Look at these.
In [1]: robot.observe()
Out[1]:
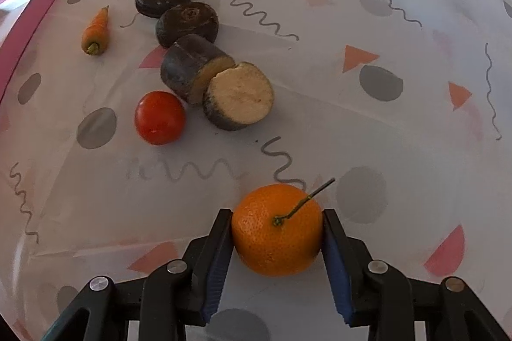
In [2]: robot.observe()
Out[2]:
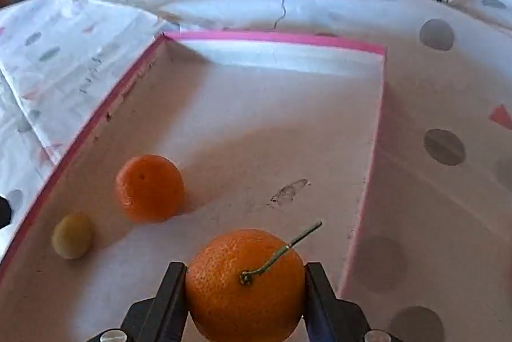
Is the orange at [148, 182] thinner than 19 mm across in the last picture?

No.

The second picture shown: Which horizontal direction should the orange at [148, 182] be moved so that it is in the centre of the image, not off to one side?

Right.

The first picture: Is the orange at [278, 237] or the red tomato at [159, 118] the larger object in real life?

The orange.

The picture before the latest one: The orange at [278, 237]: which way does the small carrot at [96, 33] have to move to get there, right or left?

Right.

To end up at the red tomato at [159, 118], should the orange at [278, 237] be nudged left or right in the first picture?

Left.

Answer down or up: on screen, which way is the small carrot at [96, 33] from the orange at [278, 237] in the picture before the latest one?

Up.

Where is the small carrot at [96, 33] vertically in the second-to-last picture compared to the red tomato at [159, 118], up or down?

Up.

